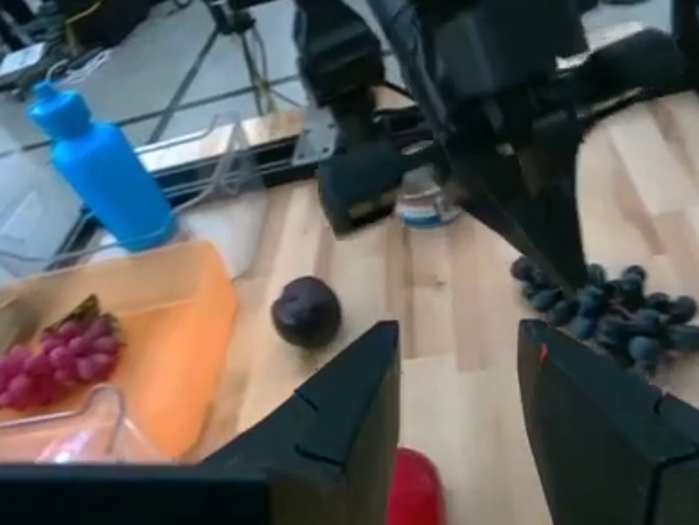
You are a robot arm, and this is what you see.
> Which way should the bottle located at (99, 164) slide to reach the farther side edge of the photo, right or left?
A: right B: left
A
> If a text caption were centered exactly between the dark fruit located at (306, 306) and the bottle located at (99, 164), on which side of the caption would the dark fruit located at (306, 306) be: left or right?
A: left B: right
B
